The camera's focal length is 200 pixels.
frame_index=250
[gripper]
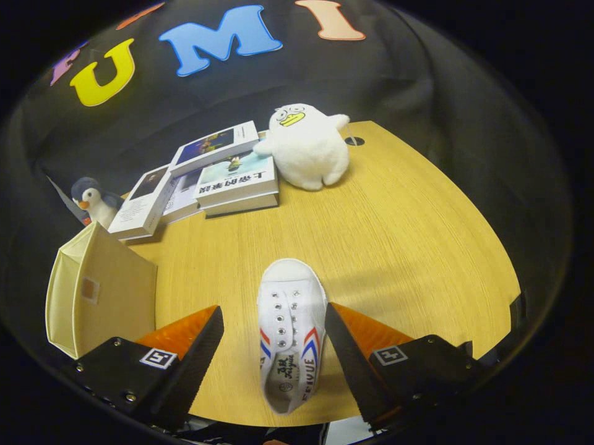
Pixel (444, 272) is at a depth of 24 cm.
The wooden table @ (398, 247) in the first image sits 29 cm from the camera.
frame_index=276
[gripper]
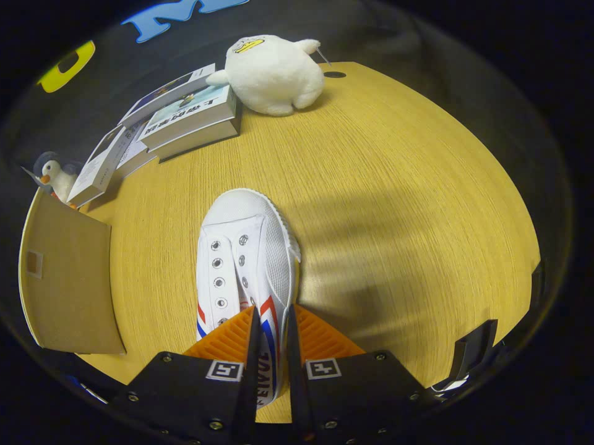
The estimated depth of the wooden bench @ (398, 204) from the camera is 19 cm.
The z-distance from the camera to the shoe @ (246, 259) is 15 cm.
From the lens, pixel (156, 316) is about 18 cm away.
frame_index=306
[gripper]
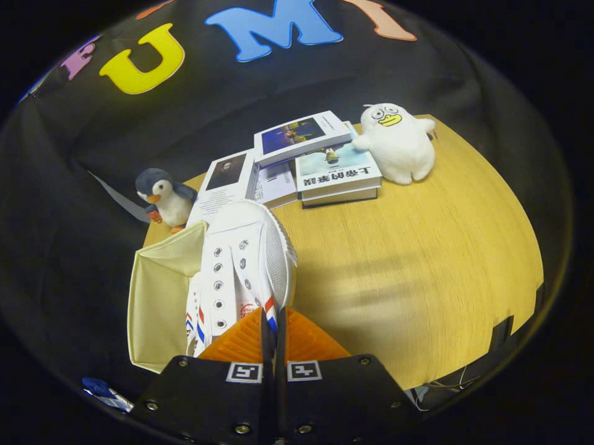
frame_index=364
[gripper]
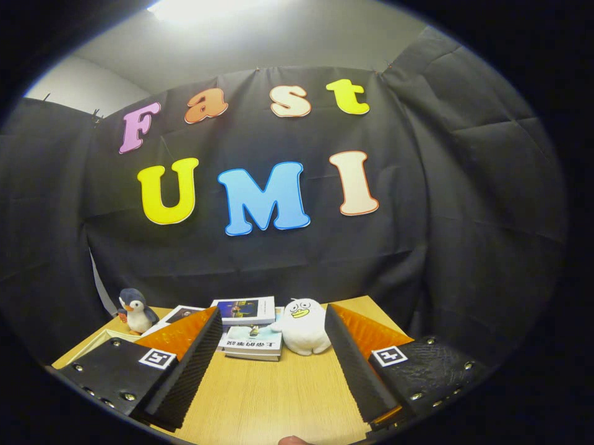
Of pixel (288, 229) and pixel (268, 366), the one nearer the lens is pixel (268, 366).
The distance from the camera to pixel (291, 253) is 88 cm.
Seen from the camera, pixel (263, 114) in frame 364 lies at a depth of 83 cm.
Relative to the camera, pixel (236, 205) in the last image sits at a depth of 85 cm.
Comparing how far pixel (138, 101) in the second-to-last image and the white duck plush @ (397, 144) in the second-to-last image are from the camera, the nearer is the white duck plush @ (397, 144) in the second-to-last image.
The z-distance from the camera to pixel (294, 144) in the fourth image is 85 cm.
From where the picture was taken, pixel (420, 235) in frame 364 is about 85 cm away.
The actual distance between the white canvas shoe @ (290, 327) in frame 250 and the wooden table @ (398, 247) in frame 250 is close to 21 cm.
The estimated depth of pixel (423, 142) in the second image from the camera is 23 cm.
